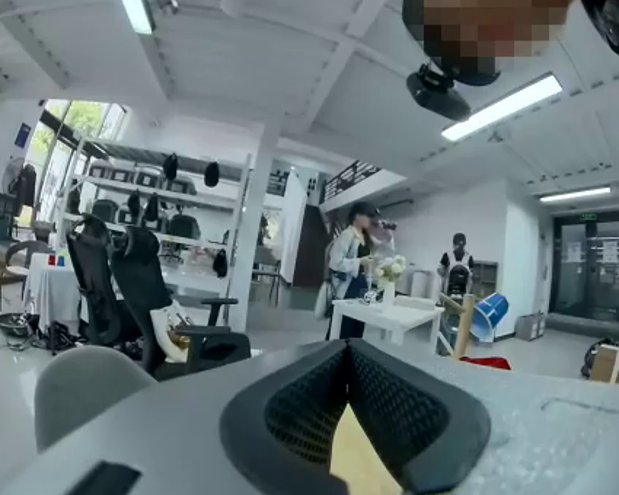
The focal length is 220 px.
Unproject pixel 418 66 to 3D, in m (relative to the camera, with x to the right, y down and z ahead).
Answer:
(0.930, -1.650, 1.451)

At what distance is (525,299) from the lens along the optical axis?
2.96 m

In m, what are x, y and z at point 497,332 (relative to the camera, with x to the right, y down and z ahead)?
(3.018, 1.509, 2.750)

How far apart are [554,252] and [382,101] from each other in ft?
17.21

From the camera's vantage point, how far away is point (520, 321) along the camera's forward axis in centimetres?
277.7

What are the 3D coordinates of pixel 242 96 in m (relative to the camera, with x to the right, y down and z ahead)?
(-0.939, -1.925, 2.504)

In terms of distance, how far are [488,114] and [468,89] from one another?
0.45 m

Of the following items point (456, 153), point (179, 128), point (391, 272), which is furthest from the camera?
point (179, 128)

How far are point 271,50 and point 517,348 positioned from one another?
508.4 centimetres

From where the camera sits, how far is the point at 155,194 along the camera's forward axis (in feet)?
6.52

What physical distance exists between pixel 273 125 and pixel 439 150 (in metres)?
2.46

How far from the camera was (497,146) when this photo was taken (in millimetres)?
2136

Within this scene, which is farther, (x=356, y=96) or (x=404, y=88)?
(x=356, y=96)

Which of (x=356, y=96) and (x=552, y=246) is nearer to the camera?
(x=356, y=96)

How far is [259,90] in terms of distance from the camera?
233.5 cm

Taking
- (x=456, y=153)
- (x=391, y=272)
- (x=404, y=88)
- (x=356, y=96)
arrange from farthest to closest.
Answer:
(x=456, y=153) → (x=356, y=96) → (x=404, y=88) → (x=391, y=272)

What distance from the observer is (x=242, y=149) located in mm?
6623

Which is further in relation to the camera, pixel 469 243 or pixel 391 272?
pixel 469 243

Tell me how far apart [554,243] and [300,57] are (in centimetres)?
618.6

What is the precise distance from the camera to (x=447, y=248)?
384.9 cm

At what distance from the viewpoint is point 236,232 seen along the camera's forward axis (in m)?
2.78

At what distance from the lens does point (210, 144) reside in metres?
6.72

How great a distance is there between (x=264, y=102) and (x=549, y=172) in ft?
14.91
